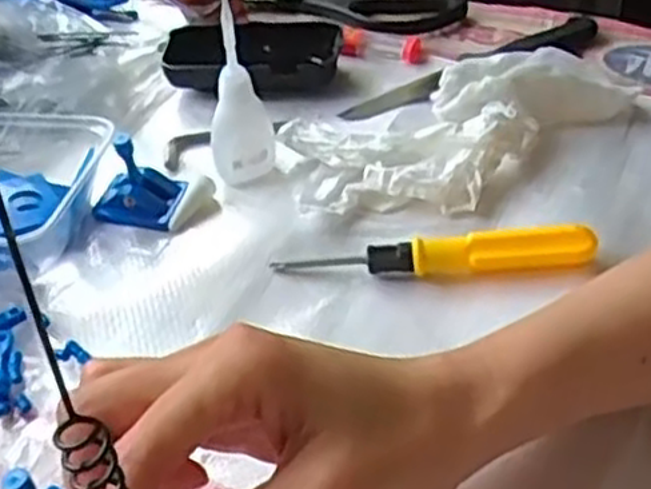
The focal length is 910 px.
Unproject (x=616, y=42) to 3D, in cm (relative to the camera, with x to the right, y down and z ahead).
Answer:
(18.5, -12.9, 58.4)

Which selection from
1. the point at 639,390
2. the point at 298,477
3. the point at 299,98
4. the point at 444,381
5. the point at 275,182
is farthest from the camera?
the point at 299,98

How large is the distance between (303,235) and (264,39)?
179 mm

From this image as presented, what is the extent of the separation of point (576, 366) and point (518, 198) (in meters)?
0.16

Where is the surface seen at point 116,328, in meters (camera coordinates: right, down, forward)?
(-0.096, 0.038, 0.417)

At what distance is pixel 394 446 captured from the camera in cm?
27.9

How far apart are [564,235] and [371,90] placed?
17.8cm

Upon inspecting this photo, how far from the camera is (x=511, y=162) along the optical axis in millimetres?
482

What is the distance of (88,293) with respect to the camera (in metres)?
0.45

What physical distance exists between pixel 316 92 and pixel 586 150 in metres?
0.16

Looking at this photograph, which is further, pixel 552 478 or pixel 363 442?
pixel 552 478

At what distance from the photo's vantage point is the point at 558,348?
1.039ft

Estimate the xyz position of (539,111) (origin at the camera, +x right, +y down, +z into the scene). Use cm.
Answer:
(11.8, -7.4, 51.1)

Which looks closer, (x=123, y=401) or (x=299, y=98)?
(x=123, y=401)

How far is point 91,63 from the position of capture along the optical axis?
0.55m

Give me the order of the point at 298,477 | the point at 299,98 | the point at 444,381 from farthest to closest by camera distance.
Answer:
the point at 299,98 → the point at 444,381 → the point at 298,477

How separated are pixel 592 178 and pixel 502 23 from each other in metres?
0.18

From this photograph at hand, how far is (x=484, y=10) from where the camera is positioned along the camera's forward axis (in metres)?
0.62

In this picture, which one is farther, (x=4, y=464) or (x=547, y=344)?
(x=4, y=464)

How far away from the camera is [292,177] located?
0.49 metres

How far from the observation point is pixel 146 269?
45.8 cm

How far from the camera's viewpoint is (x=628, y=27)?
23.24 inches

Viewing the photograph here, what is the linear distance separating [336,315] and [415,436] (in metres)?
0.14
